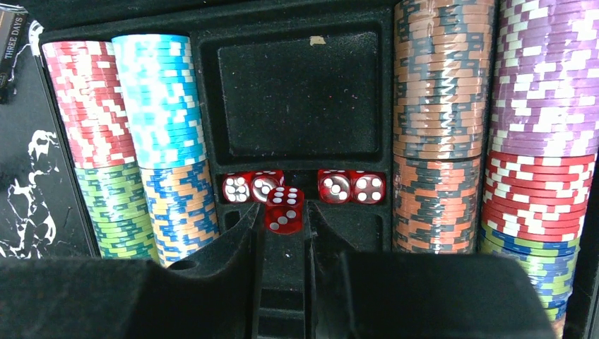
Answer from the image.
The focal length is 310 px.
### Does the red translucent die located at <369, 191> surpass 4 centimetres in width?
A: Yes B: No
B: No

